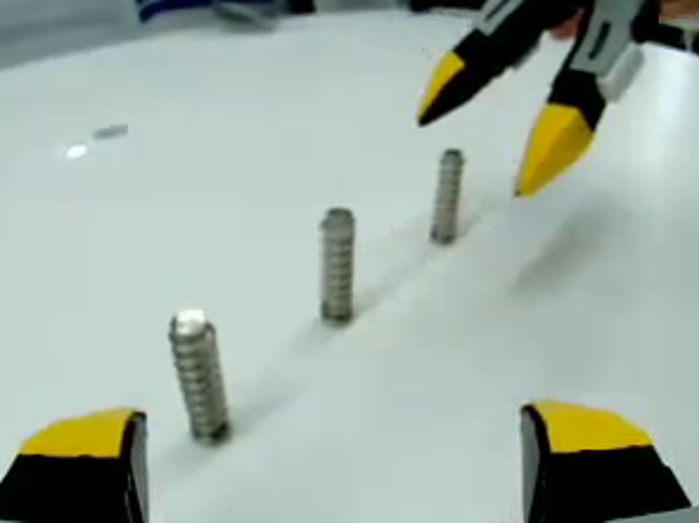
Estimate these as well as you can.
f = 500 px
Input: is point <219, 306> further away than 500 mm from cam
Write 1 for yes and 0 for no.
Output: 0
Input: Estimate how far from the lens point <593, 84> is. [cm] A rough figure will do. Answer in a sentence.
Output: From where the picture was taken, point <593, 84> is about 21 cm away.
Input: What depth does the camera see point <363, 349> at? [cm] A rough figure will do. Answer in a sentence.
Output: Point <363, 349> is at a depth of 23 cm.
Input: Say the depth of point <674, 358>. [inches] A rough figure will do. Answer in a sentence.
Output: Point <674, 358> has a depth from the camera of 9 in.
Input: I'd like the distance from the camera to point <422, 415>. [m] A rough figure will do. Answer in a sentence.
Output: From the viewpoint of this photo, point <422, 415> is 0.20 m away.
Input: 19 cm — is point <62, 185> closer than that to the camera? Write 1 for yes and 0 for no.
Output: 0
